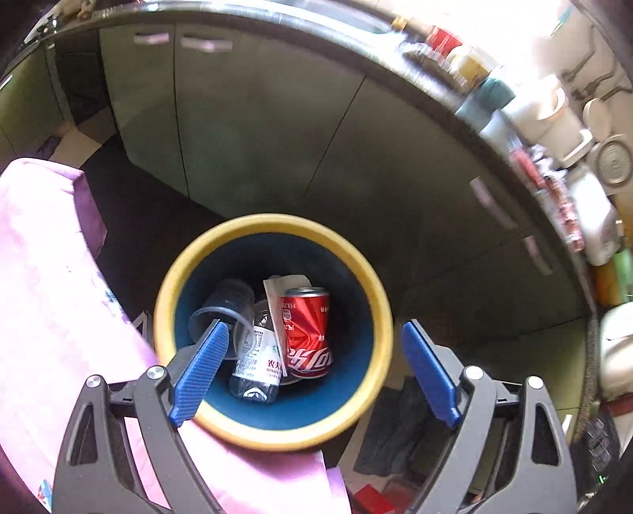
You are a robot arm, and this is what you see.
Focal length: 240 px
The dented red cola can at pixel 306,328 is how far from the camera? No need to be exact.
27 cm.
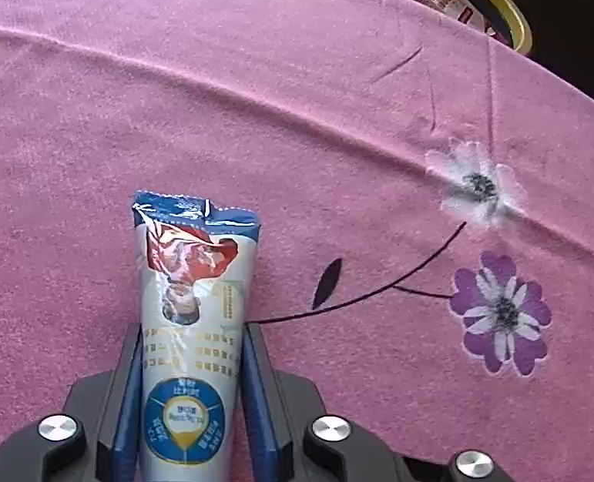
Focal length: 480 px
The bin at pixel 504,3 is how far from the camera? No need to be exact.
41 cm.
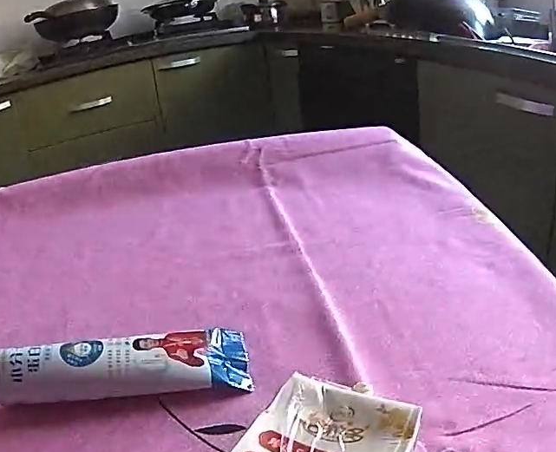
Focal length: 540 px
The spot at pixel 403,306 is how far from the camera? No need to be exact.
28 cm.
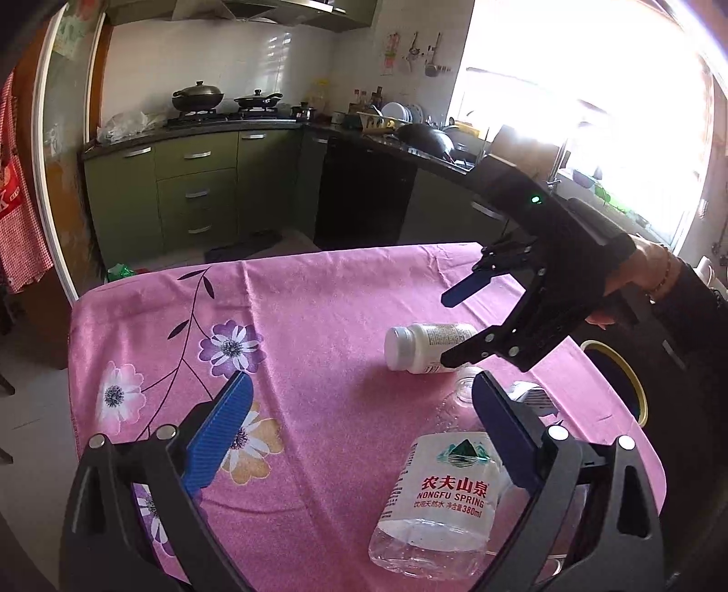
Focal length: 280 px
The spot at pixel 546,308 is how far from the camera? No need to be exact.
16 cm.
